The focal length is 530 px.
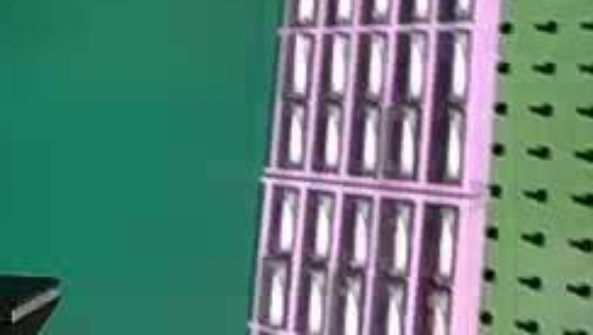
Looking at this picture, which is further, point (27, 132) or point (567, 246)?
point (567, 246)

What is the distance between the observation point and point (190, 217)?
0.486m

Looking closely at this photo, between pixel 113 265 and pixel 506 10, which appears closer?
pixel 113 265

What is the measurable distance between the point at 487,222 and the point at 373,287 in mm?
190

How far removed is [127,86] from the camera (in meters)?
0.398

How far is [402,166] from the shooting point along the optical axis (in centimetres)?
52.0

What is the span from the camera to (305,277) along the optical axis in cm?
57.0

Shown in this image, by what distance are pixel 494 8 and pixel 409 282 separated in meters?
0.328

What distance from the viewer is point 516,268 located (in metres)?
0.614

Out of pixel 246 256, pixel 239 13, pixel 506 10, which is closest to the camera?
pixel 239 13

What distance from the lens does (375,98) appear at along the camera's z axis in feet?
1.771

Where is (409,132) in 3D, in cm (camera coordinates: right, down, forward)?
(11.0, -3.5, 51.3)

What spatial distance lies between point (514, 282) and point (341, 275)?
0.708ft

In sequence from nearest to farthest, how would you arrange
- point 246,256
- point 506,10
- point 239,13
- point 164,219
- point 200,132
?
point 164,219 < point 200,132 < point 239,13 < point 246,256 < point 506,10

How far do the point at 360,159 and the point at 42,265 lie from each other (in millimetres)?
320

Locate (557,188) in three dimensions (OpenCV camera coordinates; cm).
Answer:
(29.6, 2.3, 59.7)

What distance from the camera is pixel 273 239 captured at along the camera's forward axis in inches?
23.16

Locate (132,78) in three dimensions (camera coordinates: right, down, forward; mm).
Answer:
(-127, -69, 401)

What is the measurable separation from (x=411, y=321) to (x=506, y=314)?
0.171 m

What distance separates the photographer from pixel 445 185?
0.505 meters

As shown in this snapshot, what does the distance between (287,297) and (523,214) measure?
0.943ft

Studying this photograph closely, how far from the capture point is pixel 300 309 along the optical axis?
568mm

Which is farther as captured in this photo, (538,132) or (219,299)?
(538,132)
